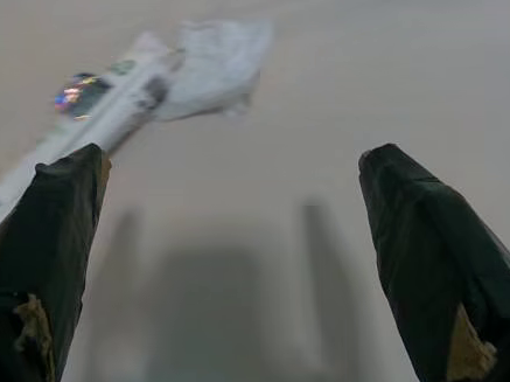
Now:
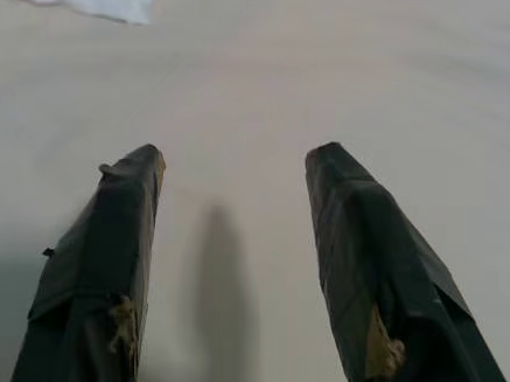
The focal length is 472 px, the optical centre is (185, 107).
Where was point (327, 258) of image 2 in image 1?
on the gripper
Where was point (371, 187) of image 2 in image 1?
on the gripper
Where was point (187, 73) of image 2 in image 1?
[366, 5]
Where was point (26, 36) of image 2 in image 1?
[220, 14]
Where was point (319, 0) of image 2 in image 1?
out of view
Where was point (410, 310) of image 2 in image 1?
on the gripper
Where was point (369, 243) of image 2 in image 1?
on the gripper
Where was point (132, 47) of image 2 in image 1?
out of view
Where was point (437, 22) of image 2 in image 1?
out of view
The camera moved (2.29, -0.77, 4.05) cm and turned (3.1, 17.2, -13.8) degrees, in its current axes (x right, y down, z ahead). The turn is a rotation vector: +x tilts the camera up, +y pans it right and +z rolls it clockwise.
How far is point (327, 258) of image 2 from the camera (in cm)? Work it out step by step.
Match in image 1: it moves with the camera, so can't triangulate
Depth ≈ 8.8 cm
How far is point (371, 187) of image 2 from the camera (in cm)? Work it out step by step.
Match in image 1: it moves with the camera, so can't triangulate
Depth ≈ 8.1 cm
